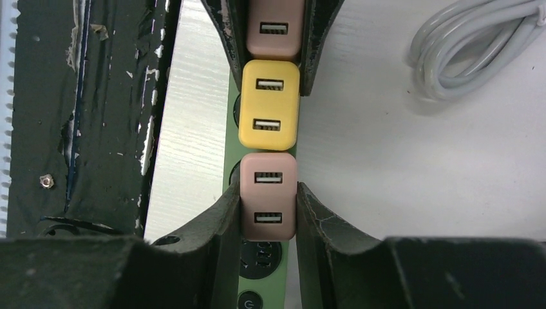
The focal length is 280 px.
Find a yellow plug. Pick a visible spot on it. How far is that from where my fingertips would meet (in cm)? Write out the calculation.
Where the fingertips would meet: pixel (268, 186), depth ≈ 15.0 cm
Yellow plug: pixel (270, 91), depth ≈ 12.4 cm
Ahead = object depth - fingertip depth = 12.4 - 15.0 = -2.6 cm
Right of the fingertips ≈ 0.1 cm
Down from the fingertips ≈ -4.5 cm
Total distance = √(ahead² + right² + down²) = √((-2.6)² + 0.1² + (-4.5)²) = 5.2 cm
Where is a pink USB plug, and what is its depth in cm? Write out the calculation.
Pixel: (268, 167)
Edges: (268, 152), (268, 241)
Span in the image = 241 - 152 = 89 px
Physical span ≈ 3.9 cm
Distance from the camera = focal length × physical span / span in the image = 280 × 3.9 / 89 = 12.3 cm
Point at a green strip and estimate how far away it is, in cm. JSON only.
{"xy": [270, 286], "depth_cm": 19.2}
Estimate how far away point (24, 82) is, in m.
0.213
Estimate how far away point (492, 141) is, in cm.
19.4
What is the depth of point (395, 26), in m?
0.189
